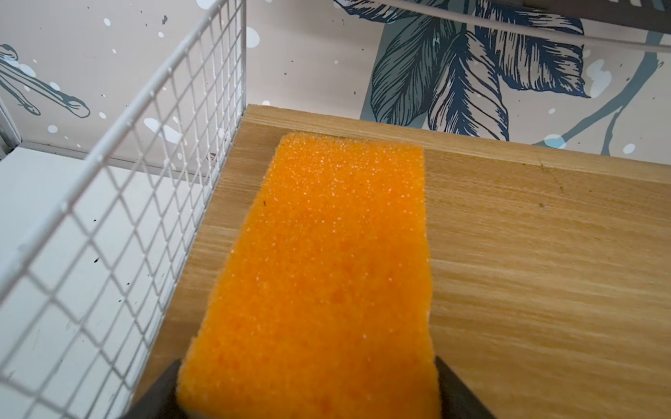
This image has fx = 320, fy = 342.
- point (467,218) z-depth (centimetres): 17.1
- measured depth of point (664,277) (centimetres): 16.9
- distance point (284,102) to point (593,229) (centimetres): 34.3
